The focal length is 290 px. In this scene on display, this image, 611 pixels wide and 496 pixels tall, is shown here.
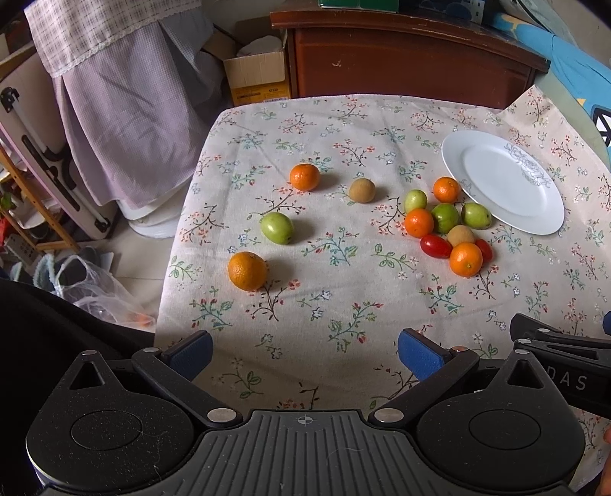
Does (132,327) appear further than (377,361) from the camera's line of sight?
Yes

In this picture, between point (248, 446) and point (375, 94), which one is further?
point (375, 94)

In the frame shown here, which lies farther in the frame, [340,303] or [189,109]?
[189,109]

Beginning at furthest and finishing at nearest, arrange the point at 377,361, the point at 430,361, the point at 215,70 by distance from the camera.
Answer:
the point at 215,70 > the point at 377,361 > the point at 430,361

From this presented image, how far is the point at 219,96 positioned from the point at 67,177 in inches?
17.58

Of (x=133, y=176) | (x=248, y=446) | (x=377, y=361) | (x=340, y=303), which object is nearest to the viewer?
(x=248, y=446)

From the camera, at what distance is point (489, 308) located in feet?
0.742

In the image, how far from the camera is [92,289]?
18.46 inches

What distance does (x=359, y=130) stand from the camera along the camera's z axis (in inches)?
14.78

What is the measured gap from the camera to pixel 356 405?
19.2 centimetres

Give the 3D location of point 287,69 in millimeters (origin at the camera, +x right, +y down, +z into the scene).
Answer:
(-39, -403, 491)

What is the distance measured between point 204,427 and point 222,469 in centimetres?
1.7

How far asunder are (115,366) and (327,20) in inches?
17.81

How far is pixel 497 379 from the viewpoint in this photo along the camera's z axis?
6.8 centimetres

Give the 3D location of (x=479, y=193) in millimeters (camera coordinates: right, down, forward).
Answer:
(208, -85, 292)

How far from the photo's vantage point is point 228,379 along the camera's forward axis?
205mm

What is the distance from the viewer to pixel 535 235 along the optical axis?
10.57 inches

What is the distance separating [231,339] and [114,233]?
0.759 metres

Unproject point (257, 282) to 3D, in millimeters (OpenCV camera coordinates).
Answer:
(-41, 16, 236)

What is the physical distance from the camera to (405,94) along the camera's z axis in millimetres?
414

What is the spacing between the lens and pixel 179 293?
246 mm

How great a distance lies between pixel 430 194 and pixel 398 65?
249mm

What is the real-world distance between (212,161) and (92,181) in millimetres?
439
